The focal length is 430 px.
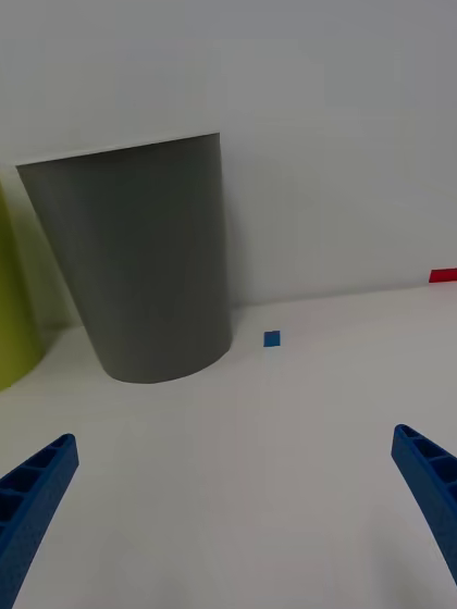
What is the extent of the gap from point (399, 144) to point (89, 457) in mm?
486

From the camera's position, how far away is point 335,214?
55.4cm

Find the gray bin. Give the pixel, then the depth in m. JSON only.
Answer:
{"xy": [145, 269], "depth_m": 0.392}

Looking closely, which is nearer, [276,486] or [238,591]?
[238,591]

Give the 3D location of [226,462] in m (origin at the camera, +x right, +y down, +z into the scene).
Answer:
(-0.001, 0.122, 0.325)

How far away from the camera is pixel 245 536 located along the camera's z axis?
26.2cm

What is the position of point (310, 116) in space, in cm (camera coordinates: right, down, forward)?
(9.7, -22.1, 50.6)

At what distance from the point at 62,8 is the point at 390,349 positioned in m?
0.50

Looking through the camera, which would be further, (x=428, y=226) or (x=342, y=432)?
(x=428, y=226)

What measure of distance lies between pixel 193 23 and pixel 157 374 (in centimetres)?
38.1

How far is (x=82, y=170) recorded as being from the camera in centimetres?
34.5

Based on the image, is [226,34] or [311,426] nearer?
[311,426]

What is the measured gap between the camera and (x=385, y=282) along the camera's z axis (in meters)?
0.59

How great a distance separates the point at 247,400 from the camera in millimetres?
394

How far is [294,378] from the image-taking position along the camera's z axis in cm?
41.8

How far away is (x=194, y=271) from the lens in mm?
414

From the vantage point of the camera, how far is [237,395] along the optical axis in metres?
0.41

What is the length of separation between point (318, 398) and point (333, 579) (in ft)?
0.56
